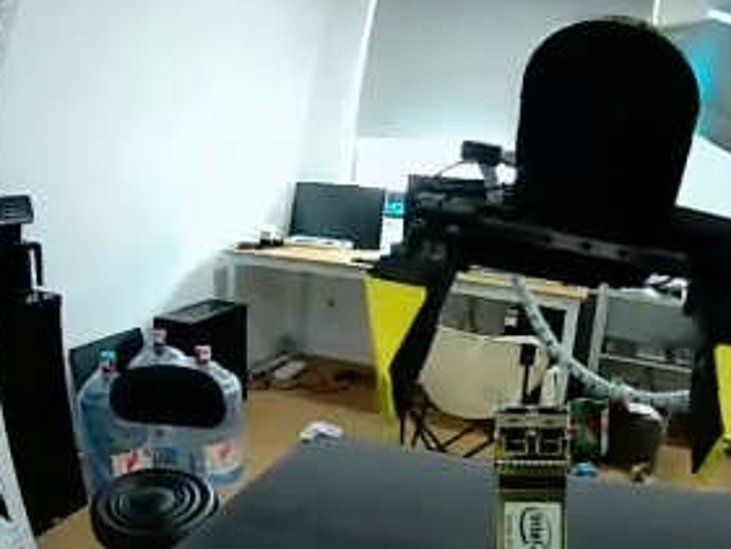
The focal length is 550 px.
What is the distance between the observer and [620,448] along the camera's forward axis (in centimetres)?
201.7

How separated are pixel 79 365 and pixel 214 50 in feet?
5.174

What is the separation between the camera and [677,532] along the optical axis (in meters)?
0.395

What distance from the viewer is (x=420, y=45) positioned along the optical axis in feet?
10.169

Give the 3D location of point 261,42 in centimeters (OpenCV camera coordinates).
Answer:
(-65.2, -128.9, 286.8)

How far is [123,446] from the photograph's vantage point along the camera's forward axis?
171.6 centimetres

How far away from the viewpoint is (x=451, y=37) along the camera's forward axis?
300.8 cm

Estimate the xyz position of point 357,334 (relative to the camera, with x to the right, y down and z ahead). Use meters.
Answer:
(-0.048, 0.350, 3.252)

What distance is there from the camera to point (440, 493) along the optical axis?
1.607ft

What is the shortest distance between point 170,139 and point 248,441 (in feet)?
4.607

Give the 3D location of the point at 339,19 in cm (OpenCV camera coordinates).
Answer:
(-26.6, -165.0, 331.7)

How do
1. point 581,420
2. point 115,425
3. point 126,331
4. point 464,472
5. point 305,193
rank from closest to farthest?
point 464,472
point 115,425
point 581,420
point 126,331
point 305,193

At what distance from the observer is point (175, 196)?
8.276 feet

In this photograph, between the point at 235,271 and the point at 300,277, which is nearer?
the point at 235,271

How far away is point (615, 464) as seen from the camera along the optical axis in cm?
203.9

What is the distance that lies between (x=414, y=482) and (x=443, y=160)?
107.85 inches

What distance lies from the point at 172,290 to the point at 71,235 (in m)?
0.681

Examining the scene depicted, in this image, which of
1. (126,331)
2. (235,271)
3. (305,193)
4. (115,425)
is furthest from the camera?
(305,193)

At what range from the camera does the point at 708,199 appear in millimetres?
2436

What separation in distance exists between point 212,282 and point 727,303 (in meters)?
2.833

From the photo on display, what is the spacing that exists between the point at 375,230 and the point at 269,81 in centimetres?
108.2

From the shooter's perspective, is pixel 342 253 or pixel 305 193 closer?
pixel 342 253
